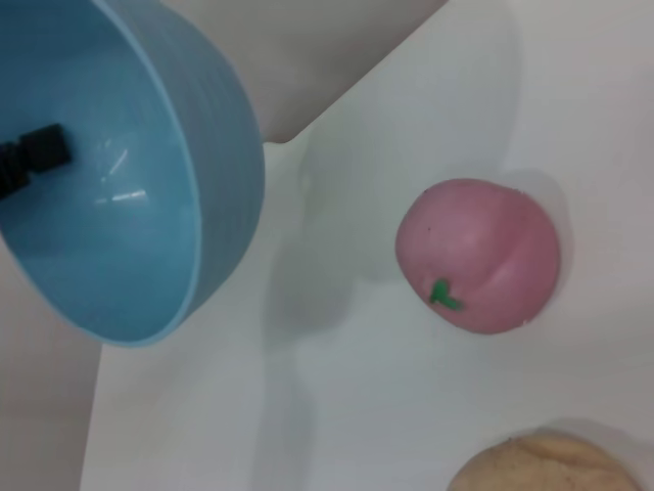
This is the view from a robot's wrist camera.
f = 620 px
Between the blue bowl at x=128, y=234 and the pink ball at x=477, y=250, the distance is 18.8 cm.
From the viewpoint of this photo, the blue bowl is 32.4 cm away.
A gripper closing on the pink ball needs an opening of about 6.2 cm.
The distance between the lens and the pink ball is 22.5 cm.
